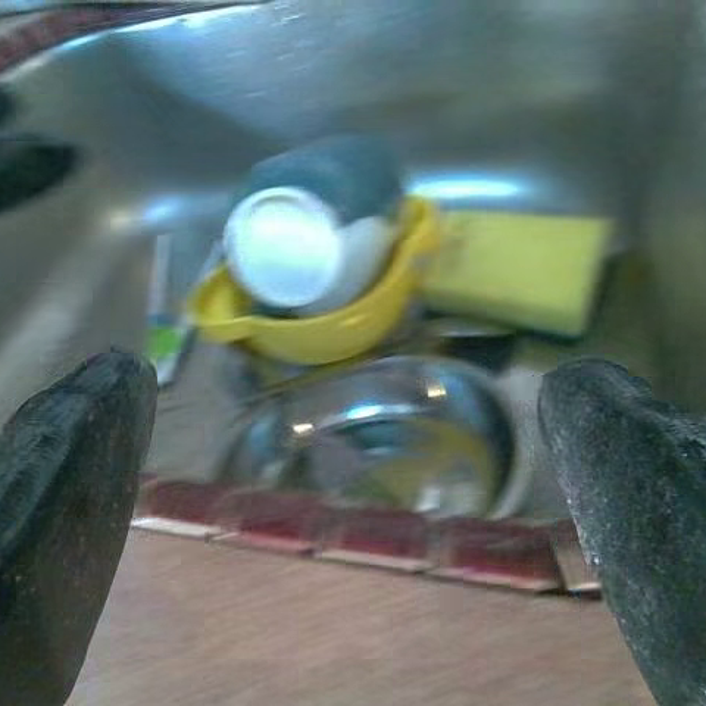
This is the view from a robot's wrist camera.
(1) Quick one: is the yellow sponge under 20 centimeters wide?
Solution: yes
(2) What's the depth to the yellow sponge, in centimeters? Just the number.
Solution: 30.6
